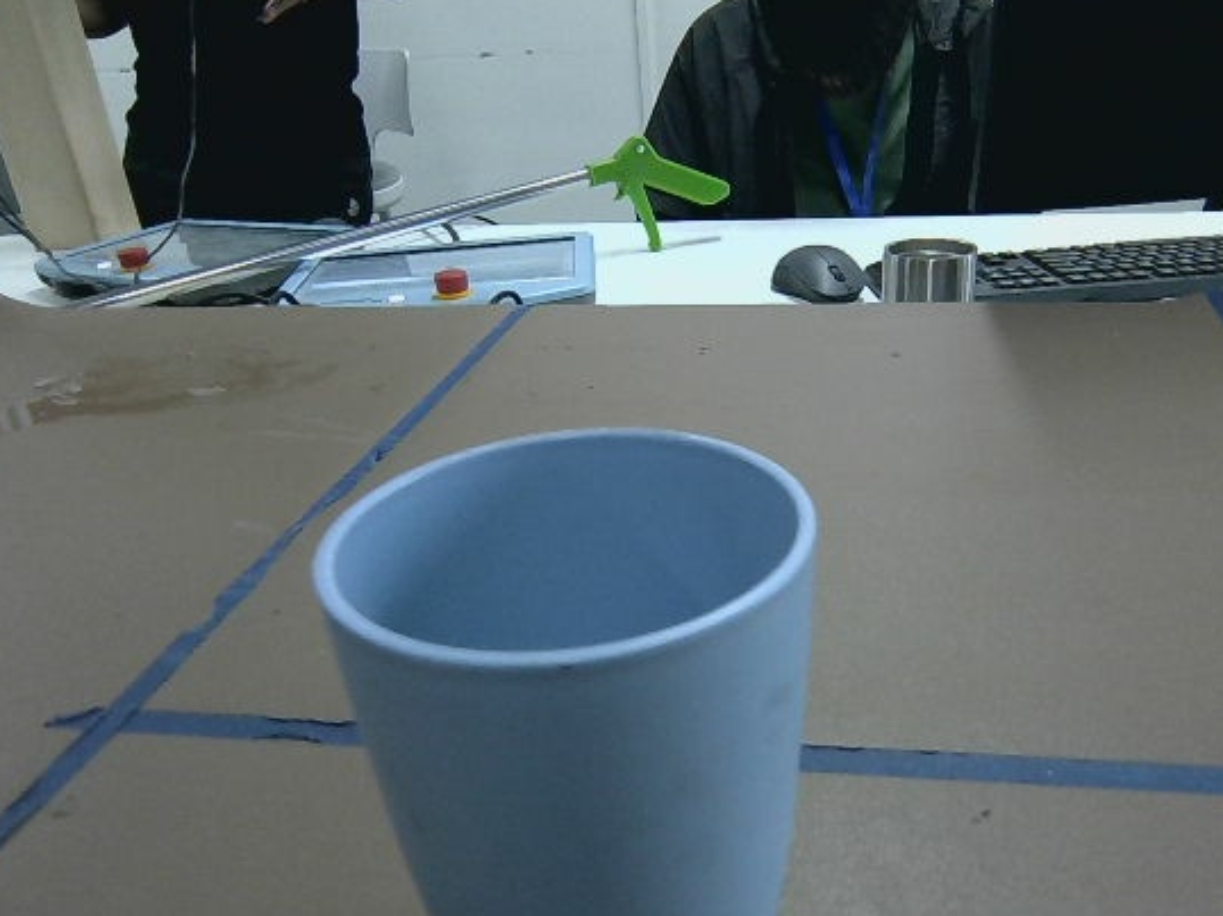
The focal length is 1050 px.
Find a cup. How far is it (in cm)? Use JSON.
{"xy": [569, 614], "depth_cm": 21.1}
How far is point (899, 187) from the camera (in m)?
1.419
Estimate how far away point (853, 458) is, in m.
0.435
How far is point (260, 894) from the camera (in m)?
0.242
